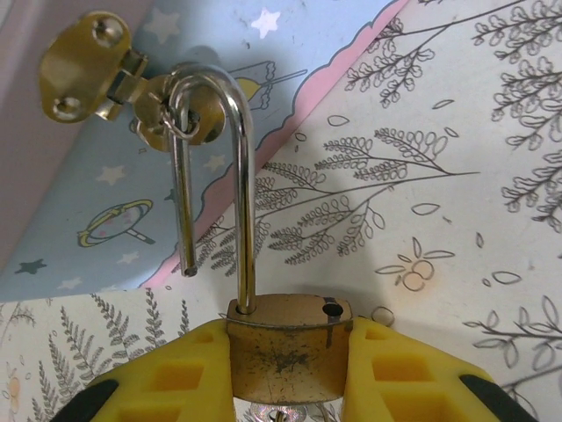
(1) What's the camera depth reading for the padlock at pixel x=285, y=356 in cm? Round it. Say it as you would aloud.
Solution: eight centimetres
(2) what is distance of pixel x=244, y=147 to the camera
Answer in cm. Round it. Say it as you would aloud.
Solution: seven centimetres
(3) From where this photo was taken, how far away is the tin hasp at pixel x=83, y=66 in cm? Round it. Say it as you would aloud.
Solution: six centimetres
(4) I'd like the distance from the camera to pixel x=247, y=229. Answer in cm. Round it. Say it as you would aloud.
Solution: eight centimetres
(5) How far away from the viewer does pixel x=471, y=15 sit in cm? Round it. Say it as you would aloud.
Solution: nine centimetres
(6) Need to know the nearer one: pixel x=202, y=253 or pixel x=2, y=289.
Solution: pixel x=2, y=289
